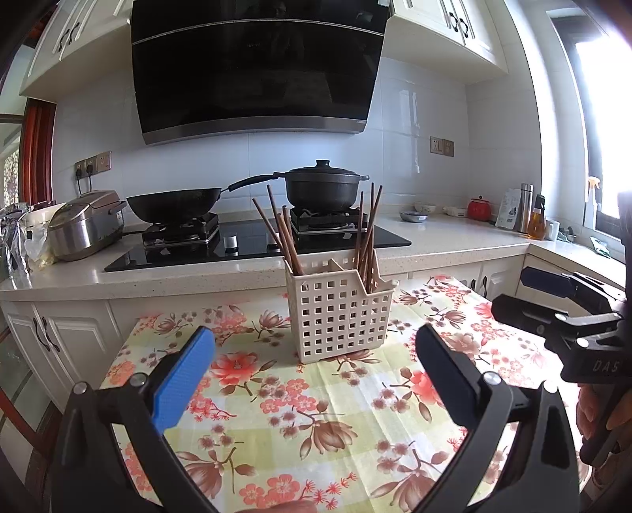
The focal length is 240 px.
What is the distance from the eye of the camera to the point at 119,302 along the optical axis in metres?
0.423

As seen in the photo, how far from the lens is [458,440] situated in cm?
18.9

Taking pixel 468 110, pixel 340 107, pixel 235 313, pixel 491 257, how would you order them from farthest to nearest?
pixel 468 110
pixel 340 107
pixel 491 257
pixel 235 313

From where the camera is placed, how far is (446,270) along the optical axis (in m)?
0.593

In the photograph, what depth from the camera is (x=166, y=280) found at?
1.368 feet

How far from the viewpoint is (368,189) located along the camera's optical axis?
108.3 centimetres

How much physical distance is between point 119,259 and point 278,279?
47.0cm

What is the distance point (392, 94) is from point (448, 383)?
1.261m

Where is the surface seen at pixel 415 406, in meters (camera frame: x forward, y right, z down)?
(0.252, 0.128, 0.188)

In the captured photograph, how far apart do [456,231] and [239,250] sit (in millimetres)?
720

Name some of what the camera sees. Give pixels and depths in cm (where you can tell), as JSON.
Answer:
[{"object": "rice cooker", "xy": [86, 225]}, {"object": "floral tablecloth", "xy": [276, 414], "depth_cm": 25.4}, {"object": "red pot", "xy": [480, 207], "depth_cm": 101.3}, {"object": "cream perforated basket", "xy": [340, 315], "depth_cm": 32.8}, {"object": "lidded pot", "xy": [324, 189], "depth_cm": 65.3}, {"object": "wok", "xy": [173, 203], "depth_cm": 54.5}]

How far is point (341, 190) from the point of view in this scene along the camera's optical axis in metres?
0.668

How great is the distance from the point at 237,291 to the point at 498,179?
1307 mm

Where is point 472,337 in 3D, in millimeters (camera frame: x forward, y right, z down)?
(370, 293, 144)

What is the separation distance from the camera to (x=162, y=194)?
0.511m

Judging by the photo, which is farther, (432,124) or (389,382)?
(432,124)

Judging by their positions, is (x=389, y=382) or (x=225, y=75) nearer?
(x=389, y=382)

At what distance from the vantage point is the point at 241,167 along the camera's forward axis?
927 mm
